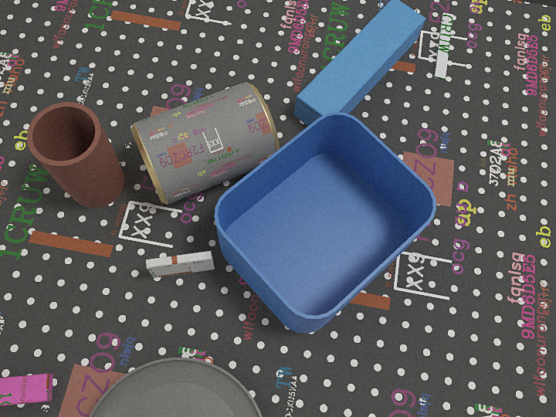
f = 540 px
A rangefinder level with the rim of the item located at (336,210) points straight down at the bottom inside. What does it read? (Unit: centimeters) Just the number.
7
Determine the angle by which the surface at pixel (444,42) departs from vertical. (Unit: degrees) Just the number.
90
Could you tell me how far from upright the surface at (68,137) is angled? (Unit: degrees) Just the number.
1
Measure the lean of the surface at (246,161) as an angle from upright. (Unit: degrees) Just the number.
16
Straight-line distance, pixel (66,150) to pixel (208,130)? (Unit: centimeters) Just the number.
13
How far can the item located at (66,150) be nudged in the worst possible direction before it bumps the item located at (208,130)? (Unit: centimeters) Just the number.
2
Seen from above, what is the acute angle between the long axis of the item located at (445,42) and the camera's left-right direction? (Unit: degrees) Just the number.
78
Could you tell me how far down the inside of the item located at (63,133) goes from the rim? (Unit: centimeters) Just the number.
9
